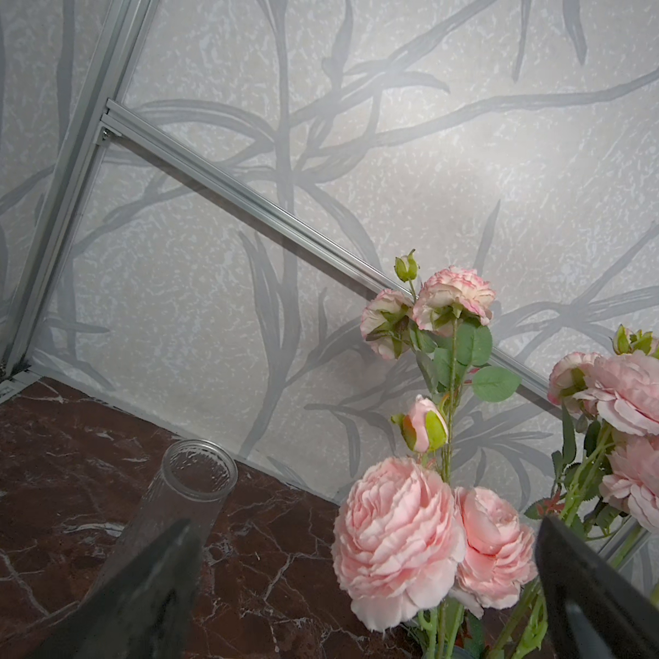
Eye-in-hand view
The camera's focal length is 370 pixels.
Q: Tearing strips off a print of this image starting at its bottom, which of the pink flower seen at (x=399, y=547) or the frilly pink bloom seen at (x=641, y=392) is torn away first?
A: the pink flower
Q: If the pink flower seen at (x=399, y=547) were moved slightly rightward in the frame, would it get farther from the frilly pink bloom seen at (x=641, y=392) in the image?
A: no
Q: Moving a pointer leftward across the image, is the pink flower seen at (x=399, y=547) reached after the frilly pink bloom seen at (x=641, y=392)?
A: yes
